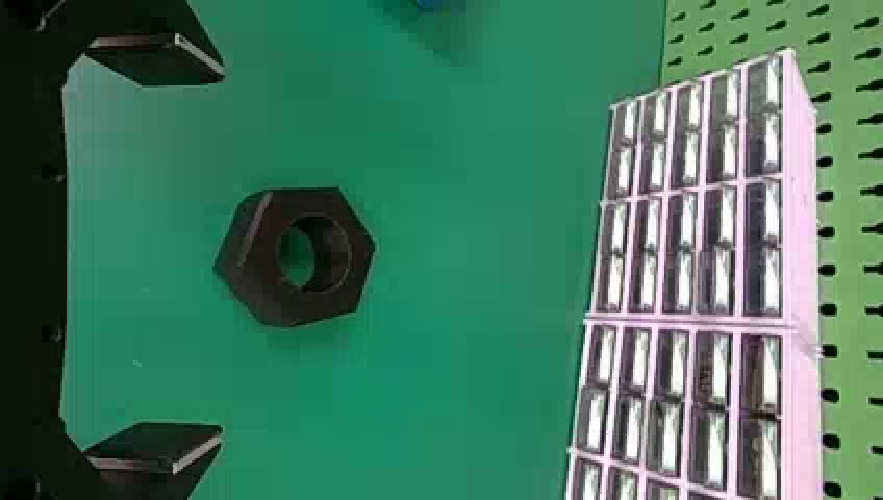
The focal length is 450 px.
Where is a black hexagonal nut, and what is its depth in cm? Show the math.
Pixel: (286, 305)
Edges: (217, 260), (371, 254)
Size in the image = √((371 − 217)² + (260 − 254)²) = 154 px
Physical size ≈ 9.8 cm
Depth = focal length × physical size / size in the image = 450 × 9.8 / 154 = 28.6 cm
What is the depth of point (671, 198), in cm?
56.0
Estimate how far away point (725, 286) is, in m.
0.481
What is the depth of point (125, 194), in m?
0.261
